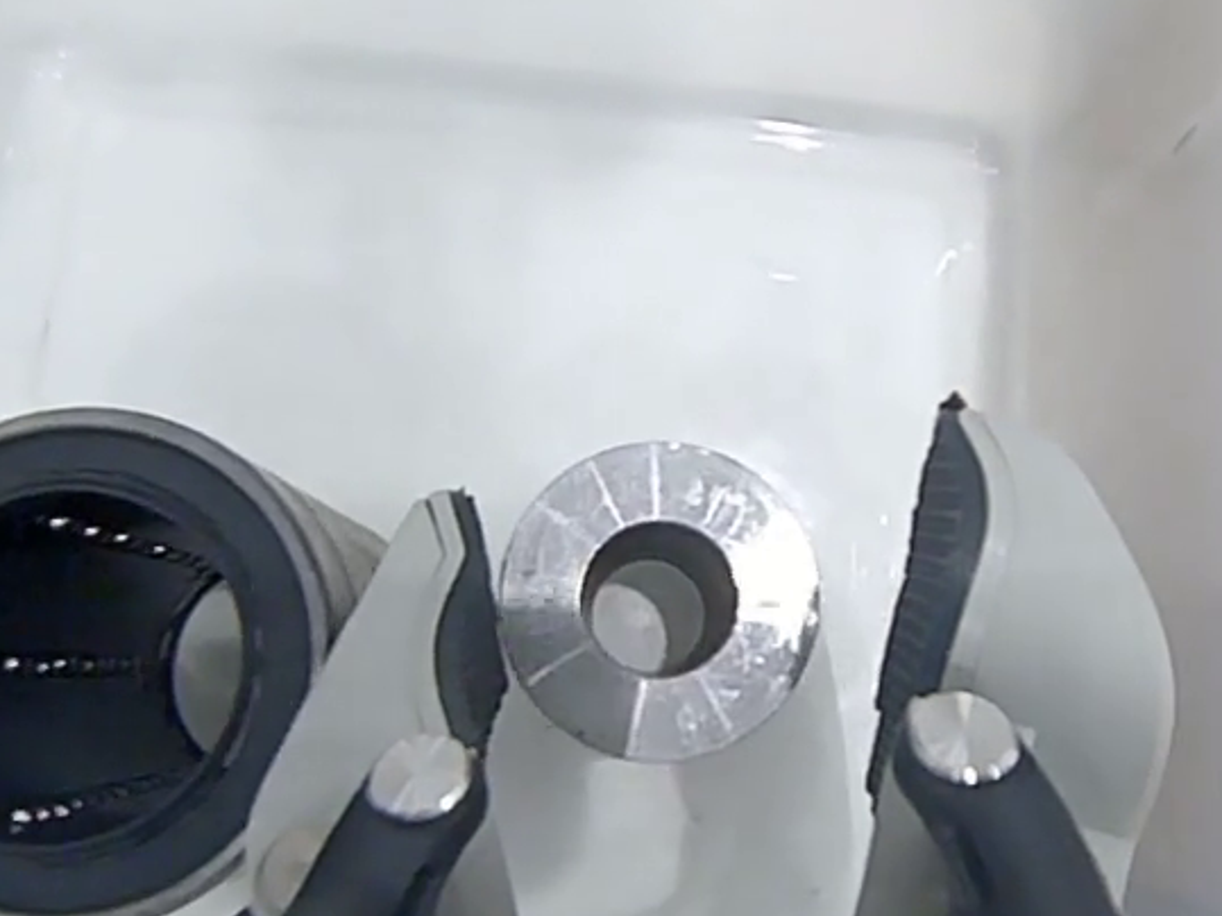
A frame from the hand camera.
> How far should the jaws open to grab the short metal sleeve, in centimeters?
3.8 centimetres
> How long would a straight line from the short metal sleeve seen at (740, 629) to the larger black-rimmed bearing seen at (41, 688) be, in centimeters?
8.2 centimetres
> Please tell me the depth of the short metal sleeve as seen from the camera. Measure in centimeters.
12.8 centimetres
